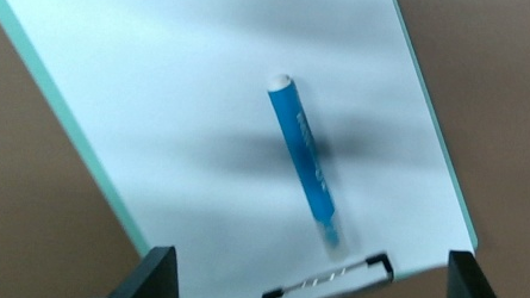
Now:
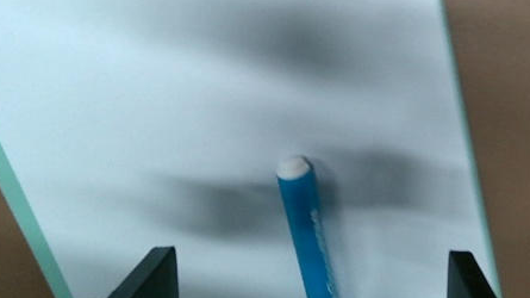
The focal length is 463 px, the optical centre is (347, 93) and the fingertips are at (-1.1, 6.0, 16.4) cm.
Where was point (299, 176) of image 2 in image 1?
[283, 87]
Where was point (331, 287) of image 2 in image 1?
[319, 175]
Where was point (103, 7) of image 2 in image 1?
out of view
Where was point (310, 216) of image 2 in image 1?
[296, 119]
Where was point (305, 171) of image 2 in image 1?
[288, 84]
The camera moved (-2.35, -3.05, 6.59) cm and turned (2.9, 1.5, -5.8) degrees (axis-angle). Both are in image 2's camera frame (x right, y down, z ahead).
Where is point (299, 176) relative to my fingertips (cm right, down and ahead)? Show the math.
Same point in image 1: (283, 87)
Lens distortion: small
Without the rotation = (283, 87) rotated by (-2.9, -1.5, 5.8) degrees = (270, 103)
Disparity in y = 103 - 176 = -73 px
Pixels from centre = 103 - 93 = 10 px
Depth = (focal length · move down - pixels from centre · move ahead) / disparity = (463 · (-3.05) - 10 · 6.59) / (-73) = (-1412.15 - 65.9) / (-73) = -1478.05 / (-73) = 20.2 cm
Right of the camera = (x - centre x) · depth / focal length = (299 - 347) · 20.2 / 463 = -2.1 cm
Down from the camera = (y - centre y) · depth / focal length = (176 - 93) · 20.2 / 463 = 3.6 cm
From the fingertips = (right, down, depth) - fingertips = (-2.1, 3.6, 20.2) - (-1.1, 6.0, 16.4) = (-1.0, -2.4, 3.8) cm
Would the fingertips close on that exact spot? no
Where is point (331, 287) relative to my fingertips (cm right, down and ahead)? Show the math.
Same point in image 1: (319, 175)
Lens distortion: small
Without the rotation = (319, 175) rotated by (-2.9, -1.5, 5.8) degrees = (297, 196)
Disparity in y = 196 - 287 = -91 px
Pixels from centre = 196 - 93 = 103 px
Depth = (focal length · move down - pixels from centre · move ahead) / disparity = (463 · (-3.05) - 103 · 6.59) / (-91) = (-1412.15 - 678.77) / (-91) = -2090.92 / (-91) = 23.0 cm
Right of the camera = (x - centre x) · depth / focal length = (331 - 347) · 23.0 / 463 = -0.8 cm
Down from the camera = (y - centre y) · depth / focal length = (287 - 93) · 23.0 / 463 = 9.6 cm
From the fingertips = (right, down, depth) - fingertips = (-0.8, 9.6, 23.0) - (-1.1, 6.0, 16.4) = (0.3, 3.6, 6.6) cm
Would the fingertips close on that exact spot? no
